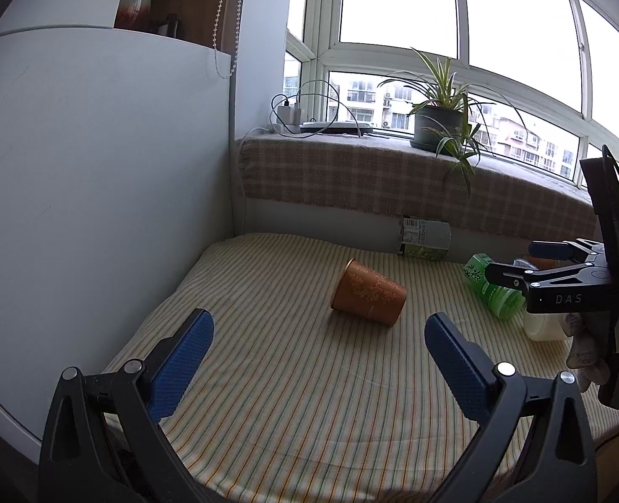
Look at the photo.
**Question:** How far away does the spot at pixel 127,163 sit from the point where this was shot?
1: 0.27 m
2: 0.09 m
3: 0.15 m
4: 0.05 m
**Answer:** 1

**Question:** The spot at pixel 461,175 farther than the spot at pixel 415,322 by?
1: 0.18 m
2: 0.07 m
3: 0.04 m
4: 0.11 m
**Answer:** 4

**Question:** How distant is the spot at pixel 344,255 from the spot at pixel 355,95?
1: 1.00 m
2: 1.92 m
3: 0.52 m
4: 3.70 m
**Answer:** 1

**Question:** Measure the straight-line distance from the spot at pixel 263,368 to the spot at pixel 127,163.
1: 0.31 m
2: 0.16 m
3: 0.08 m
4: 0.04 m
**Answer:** 1

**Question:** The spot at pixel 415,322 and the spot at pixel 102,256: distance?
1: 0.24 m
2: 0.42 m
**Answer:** 2

